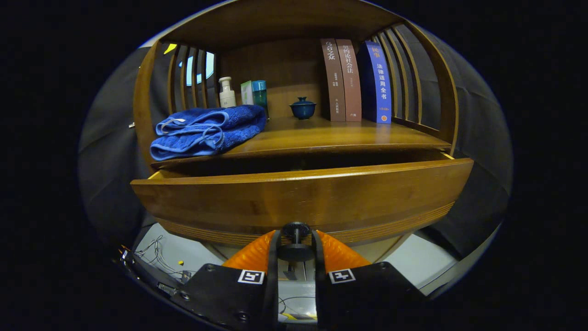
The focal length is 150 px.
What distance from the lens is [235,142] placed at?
0.187 m

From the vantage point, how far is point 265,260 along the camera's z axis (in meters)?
0.083

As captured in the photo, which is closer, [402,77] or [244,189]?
[244,189]

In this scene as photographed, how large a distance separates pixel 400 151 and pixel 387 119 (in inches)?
7.48

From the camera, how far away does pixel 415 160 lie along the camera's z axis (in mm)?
164

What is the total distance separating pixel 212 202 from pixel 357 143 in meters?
0.169

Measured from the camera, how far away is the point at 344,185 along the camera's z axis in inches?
4.47

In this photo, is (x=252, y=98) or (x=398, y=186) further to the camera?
(x=252, y=98)

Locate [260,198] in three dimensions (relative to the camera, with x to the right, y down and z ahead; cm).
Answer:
(-3.1, 2.6, 12.0)

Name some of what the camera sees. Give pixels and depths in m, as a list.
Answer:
- counter (330,135): 0.202 m

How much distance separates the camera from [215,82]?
14.53 inches

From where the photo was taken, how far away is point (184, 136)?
6.45 inches

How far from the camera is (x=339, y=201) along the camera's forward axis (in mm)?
121

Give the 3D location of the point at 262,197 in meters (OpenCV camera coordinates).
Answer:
(-0.028, 0.024, 0.119)

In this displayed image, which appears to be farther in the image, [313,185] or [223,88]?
[223,88]

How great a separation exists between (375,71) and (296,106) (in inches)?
8.83

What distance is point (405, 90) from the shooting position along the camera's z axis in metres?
0.225

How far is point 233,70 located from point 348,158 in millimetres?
524
